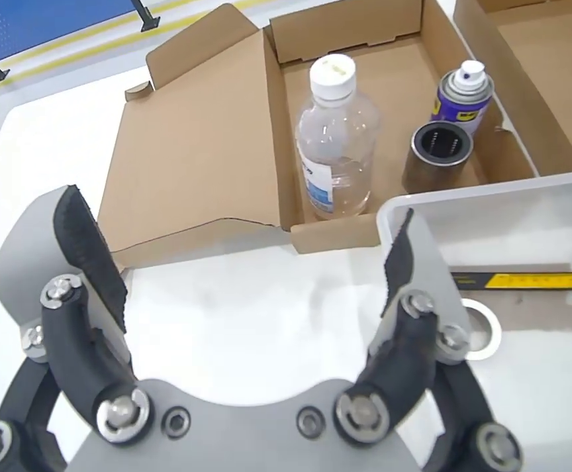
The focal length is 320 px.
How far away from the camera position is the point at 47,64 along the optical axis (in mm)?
2071

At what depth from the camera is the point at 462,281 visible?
0.998ft

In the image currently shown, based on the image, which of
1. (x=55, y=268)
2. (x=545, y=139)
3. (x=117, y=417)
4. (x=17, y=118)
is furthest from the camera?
(x=17, y=118)

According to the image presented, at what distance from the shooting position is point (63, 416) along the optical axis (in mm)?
333

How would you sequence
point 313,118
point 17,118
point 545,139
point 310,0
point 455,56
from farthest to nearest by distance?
point 310,0
point 17,118
point 455,56
point 545,139
point 313,118

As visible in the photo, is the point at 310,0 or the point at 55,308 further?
the point at 310,0

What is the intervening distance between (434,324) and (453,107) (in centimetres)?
26.4

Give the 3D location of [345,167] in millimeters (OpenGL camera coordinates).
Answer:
(48, 55, -256)

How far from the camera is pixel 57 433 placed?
12.91 inches

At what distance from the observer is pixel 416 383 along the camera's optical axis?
0.251 feet

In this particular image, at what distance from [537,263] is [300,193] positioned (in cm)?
23.5

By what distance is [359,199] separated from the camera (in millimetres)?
317

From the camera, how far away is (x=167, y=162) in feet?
1.328

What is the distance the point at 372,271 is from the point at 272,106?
21.5 centimetres

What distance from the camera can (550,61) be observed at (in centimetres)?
38.1

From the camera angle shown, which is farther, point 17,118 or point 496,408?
point 17,118

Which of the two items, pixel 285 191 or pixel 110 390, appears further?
pixel 285 191

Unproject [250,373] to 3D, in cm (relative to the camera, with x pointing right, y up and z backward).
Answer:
(-3.5, -13.3, -31.9)

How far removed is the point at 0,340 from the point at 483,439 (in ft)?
1.733

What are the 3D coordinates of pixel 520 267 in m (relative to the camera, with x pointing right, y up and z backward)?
(0.213, -0.029, -0.307)

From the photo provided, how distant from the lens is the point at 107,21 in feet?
6.725

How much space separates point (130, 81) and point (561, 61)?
2.114 feet

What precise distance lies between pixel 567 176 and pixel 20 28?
125.50 inches
